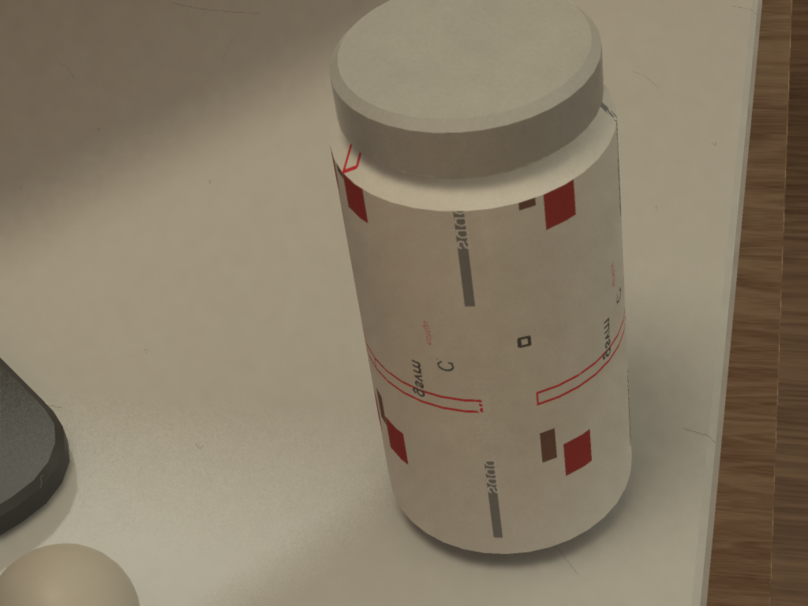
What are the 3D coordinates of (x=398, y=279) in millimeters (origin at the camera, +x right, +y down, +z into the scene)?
(-1, -5, 369)

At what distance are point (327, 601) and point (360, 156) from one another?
0.12 m

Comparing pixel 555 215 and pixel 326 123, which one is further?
pixel 326 123

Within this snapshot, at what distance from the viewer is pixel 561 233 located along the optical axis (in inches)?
14.12

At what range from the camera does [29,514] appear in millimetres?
453

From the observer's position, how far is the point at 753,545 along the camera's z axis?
0.96 m

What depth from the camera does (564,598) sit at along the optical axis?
16.26 inches

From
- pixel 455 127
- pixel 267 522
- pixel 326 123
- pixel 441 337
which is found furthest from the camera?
pixel 326 123

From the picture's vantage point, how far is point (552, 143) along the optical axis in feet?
1.14

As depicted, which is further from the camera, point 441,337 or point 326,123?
point 326,123

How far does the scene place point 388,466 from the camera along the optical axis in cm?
43.2

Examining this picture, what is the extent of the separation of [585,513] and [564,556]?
0.01 metres

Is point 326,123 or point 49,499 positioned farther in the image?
point 326,123

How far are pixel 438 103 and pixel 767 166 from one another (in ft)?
1.55

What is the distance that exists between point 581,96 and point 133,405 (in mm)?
192

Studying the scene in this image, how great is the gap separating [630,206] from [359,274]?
167 mm

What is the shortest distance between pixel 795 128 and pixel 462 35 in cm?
159.2

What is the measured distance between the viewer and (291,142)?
0.58m

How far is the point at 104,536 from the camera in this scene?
447 mm

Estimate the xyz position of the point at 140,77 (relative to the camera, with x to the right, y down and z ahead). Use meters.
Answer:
(-0.097, -0.083, 0.619)

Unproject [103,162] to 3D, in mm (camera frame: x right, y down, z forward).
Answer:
(-103, -48, 580)

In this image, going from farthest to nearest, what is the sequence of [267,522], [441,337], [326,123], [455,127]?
[326,123], [267,522], [441,337], [455,127]

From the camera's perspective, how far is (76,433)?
18.83 inches
